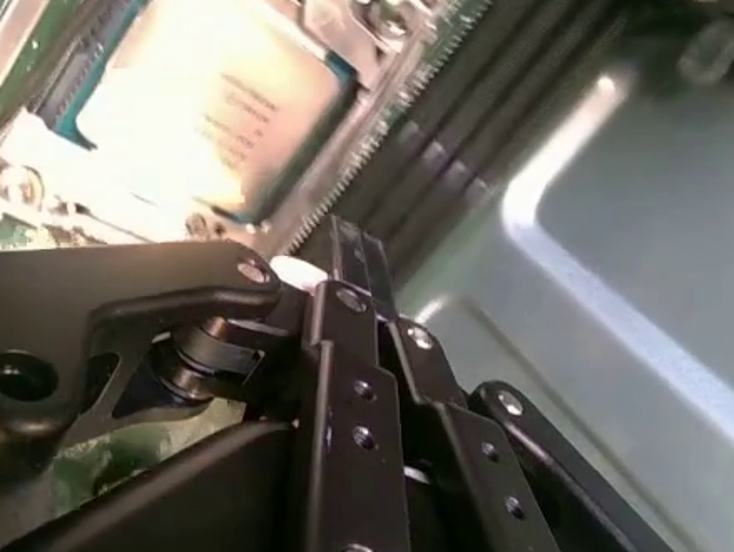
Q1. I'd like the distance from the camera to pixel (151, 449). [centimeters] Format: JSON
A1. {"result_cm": 18.6}

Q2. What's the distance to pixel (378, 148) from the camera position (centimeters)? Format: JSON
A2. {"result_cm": 16.2}

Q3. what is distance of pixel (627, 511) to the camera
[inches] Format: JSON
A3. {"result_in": 4.1}

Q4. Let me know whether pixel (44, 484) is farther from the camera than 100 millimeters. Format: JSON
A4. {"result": false}

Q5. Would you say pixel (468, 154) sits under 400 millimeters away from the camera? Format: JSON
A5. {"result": true}

